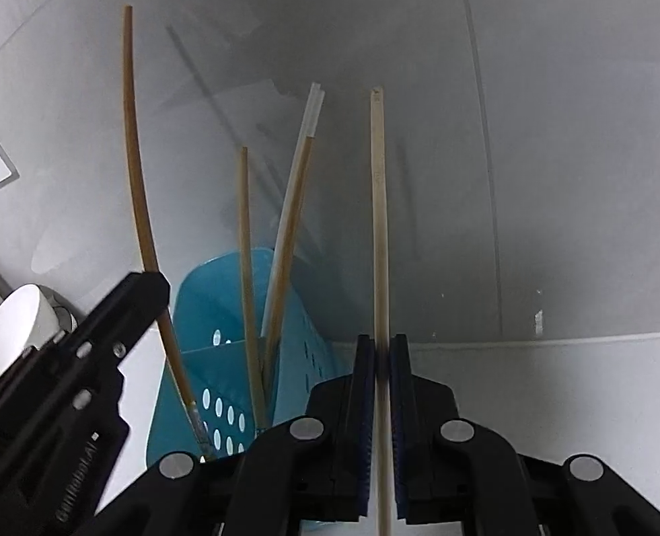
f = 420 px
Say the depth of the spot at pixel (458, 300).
268 millimeters
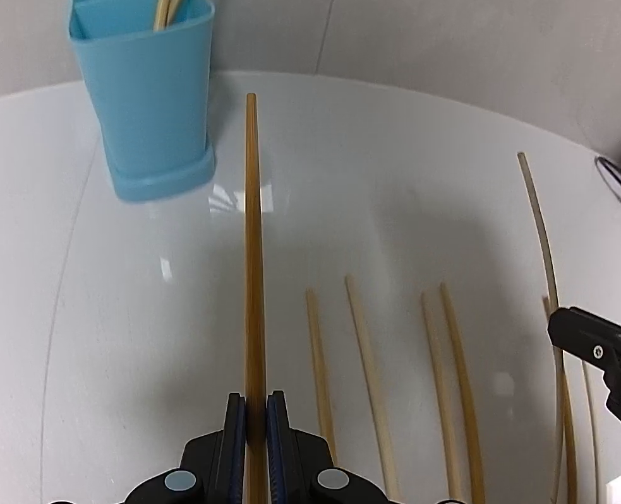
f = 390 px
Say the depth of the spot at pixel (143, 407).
186 millimeters
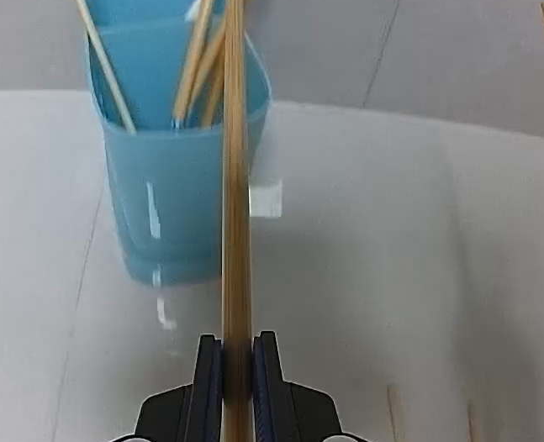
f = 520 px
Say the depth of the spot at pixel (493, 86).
387 millimeters
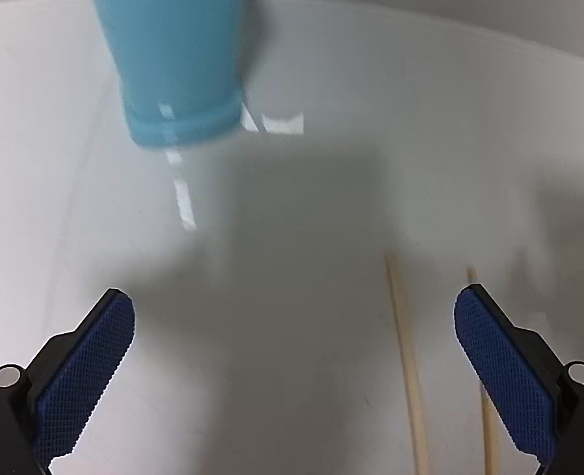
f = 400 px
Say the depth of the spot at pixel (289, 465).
178 millimeters
